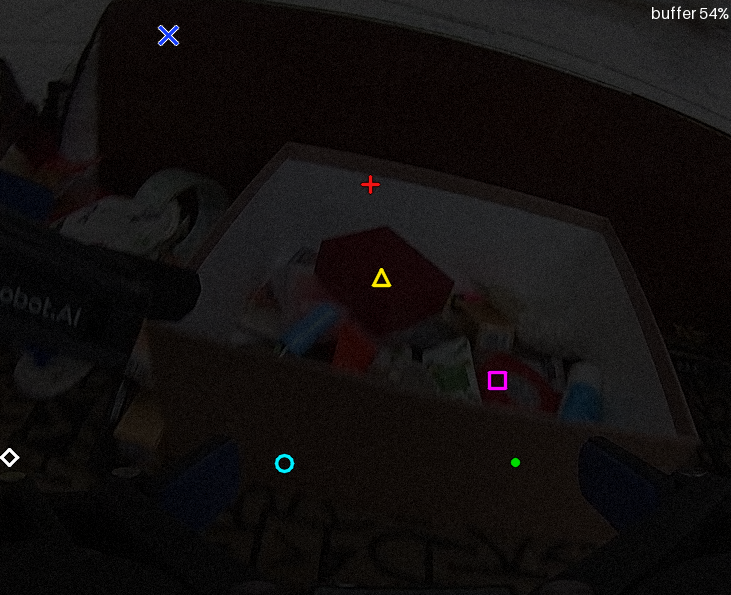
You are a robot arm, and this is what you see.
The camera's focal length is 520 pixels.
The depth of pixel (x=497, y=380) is 38cm.
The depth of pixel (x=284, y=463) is 30cm.
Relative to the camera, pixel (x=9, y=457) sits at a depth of 29cm.
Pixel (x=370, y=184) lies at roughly 47cm from the camera.
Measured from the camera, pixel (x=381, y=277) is 38cm away.
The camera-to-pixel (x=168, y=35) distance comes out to 43cm.
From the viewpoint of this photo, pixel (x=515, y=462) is 26cm away.
